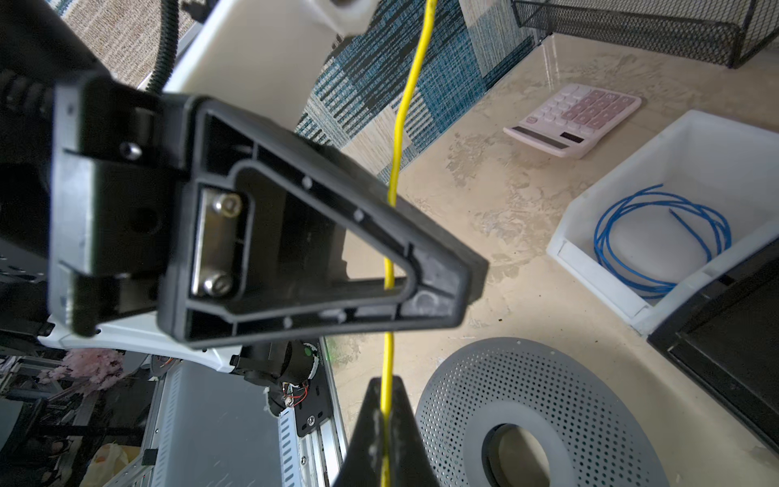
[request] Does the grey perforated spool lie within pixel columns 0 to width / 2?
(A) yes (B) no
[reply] B
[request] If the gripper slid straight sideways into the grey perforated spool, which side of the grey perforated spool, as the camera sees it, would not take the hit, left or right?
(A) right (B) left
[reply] A
